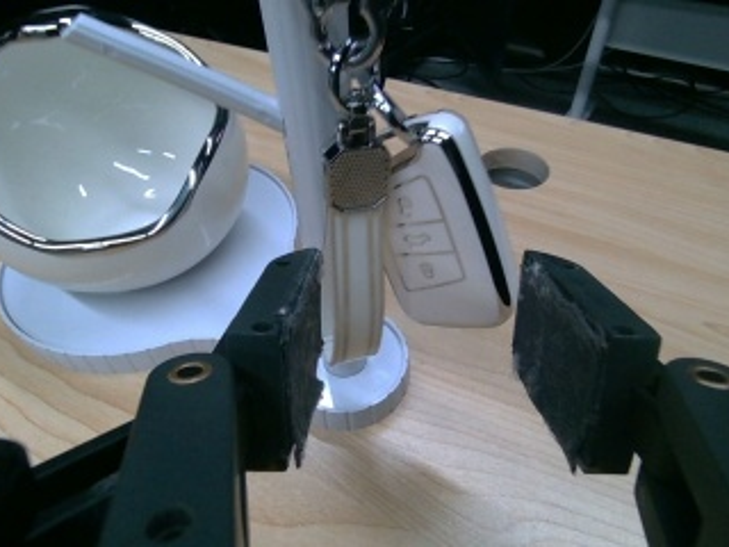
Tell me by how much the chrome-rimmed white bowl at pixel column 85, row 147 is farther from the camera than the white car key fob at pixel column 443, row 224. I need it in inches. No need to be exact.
approx. 5 inches
